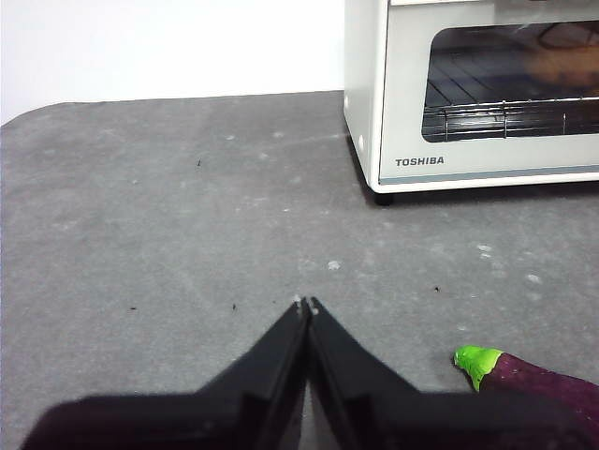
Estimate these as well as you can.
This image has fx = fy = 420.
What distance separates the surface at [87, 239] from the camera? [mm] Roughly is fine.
384 mm.

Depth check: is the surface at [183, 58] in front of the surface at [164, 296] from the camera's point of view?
No.

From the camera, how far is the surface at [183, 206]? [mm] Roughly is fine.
425 mm.

